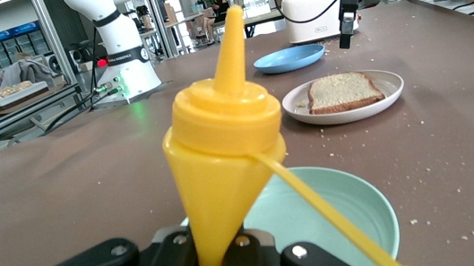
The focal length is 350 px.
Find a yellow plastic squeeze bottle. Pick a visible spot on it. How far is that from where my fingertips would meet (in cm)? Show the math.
Where the fingertips would meet: pixel (222, 215), depth ≈ 16.4 cm
Yellow plastic squeeze bottle: pixel (226, 123), depth ≈ 10.5 cm
Ahead = object depth - fingertip depth = 10.5 - 16.4 = -5.9 cm
Right of the fingertips ≈ 0.5 cm
Down from the fingertips ≈ -4.9 cm
Straight-line distance = sqrt(ahead^2 + right^2 + down^2) = sqrt((-5.9)^2 + 0.5^2 + (-4.9)^2) = 7.7 cm
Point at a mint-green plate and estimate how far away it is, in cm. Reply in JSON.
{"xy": [280, 212], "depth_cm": 35.1}
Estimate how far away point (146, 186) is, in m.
0.498
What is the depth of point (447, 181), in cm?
33.4
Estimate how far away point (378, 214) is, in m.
0.292
